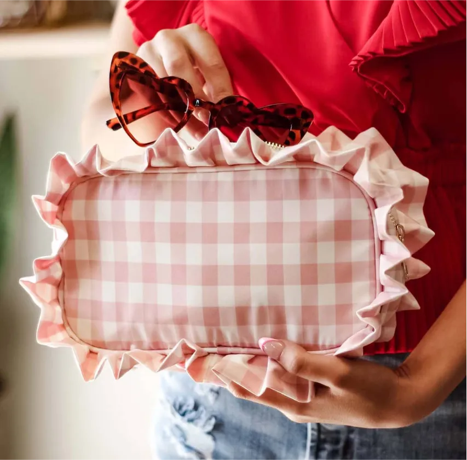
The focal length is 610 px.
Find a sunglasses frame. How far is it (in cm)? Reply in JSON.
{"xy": [193, 102], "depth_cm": 40.0}
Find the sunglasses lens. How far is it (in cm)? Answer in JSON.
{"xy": [253, 121], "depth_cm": 40.2}
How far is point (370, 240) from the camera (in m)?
0.378
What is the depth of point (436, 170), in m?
0.423
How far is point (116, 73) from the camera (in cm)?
40.3
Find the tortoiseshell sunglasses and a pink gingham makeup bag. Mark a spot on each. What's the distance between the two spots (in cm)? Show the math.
Tortoiseshell sunglasses: pixel (180, 102), depth ≈ 40.8 cm
Pink gingham makeup bag: pixel (227, 255), depth ≈ 38.7 cm
Gap across the image ≈ 10.7 cm
Depth gap = 40.8 − 38.7 = 2.1 cm
Total distance = √(gap across the image² + depth gap²) = √(10.7² + 2.1²) = 10.9 cm
